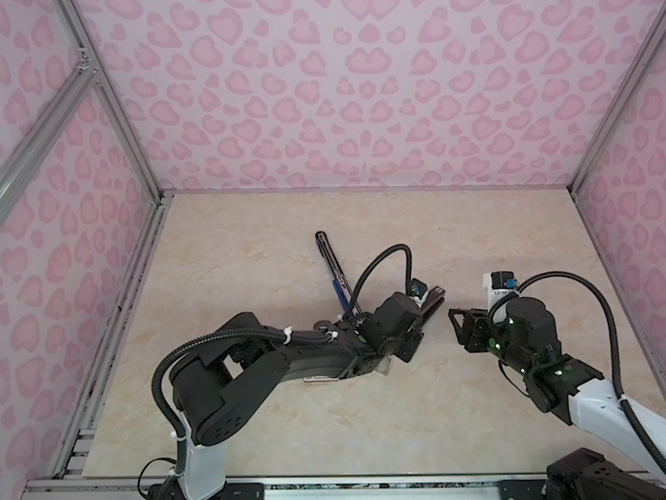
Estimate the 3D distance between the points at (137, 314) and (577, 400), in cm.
87.8
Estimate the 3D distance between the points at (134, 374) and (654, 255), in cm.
115.1
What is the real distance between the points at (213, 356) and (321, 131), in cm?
73.5
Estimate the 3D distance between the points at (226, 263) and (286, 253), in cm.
14.6
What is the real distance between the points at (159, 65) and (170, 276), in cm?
48.3
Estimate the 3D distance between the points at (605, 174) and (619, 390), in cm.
76.8
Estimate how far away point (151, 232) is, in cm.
117.2
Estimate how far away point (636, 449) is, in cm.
51.4
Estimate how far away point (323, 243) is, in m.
1.080
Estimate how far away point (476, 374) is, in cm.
90.2
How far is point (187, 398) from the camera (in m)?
0.497
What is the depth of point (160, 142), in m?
1.130
